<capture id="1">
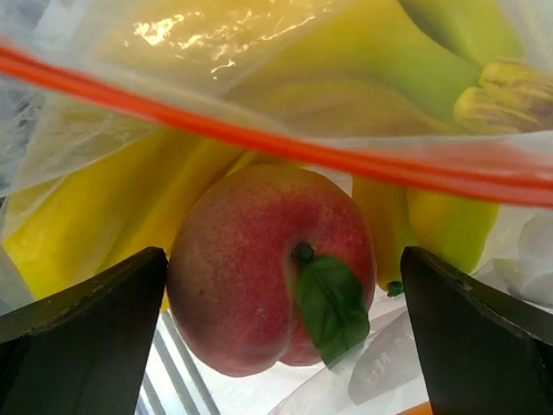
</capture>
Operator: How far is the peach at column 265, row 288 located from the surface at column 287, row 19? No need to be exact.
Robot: 90 mm
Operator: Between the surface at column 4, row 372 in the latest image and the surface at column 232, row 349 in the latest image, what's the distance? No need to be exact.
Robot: 70 mm
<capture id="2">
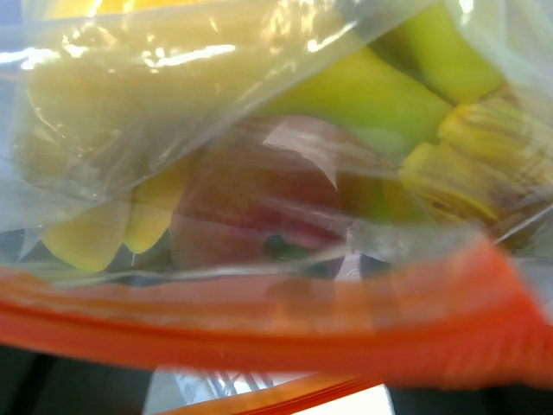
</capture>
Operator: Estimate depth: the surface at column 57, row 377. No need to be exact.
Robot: 67 mm
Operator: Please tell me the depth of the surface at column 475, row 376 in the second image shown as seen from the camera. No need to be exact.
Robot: 67 mm
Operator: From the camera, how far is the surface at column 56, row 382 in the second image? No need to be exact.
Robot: 66 mm
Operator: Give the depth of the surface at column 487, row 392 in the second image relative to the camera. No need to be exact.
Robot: 64 mm
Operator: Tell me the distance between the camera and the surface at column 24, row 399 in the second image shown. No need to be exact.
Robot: 61 mm
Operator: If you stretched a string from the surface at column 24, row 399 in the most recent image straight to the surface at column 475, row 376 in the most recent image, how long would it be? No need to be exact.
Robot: 86 mm
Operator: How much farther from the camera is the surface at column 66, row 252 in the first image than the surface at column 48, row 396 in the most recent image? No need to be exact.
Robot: 86 mm
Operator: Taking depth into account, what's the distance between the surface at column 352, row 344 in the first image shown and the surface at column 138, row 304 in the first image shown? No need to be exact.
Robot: 63 mm
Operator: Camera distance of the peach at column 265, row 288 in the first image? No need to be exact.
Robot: 128 mm
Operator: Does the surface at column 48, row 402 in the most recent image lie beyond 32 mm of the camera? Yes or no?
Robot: yes
